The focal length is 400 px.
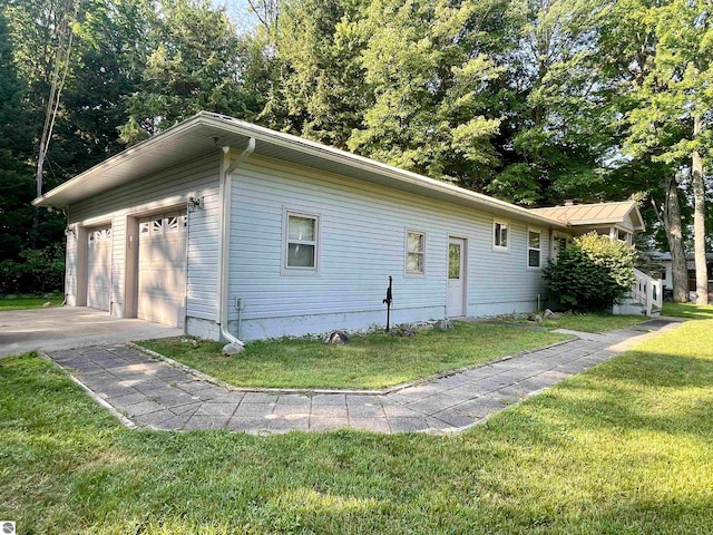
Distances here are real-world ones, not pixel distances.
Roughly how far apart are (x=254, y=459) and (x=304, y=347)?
11.4ft

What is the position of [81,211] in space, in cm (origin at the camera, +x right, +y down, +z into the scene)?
(-723, -148, 1058)

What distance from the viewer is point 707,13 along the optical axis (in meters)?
16.8

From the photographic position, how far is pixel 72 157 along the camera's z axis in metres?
18.3

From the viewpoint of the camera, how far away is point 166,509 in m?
1.91

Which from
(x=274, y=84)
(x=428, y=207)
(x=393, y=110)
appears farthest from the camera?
(x=274, y=84)

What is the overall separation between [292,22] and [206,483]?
23.2m

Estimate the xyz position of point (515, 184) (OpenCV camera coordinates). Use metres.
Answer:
(7.57, -3.96, 19.16)

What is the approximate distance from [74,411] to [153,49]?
23.2m

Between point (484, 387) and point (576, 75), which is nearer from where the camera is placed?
point (484, 387)

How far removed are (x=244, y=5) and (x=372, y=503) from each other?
27561mm

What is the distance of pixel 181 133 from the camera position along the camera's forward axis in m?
5.32

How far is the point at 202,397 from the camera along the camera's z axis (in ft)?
11.7

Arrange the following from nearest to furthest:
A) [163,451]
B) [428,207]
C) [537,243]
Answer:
[163,451], [428,207], [537,243]

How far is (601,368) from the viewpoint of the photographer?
16.9 ft

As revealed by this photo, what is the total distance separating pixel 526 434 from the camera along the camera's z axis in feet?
9.57

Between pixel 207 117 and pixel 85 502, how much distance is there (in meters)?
4.17

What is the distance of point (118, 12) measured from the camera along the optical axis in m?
20.5

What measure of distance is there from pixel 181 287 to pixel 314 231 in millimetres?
2448

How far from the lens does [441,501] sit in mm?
2037

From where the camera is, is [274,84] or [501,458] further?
[274,84]

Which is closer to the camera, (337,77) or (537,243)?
(537,243)

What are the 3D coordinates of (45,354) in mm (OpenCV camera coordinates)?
(-3861, 1085, 4984)
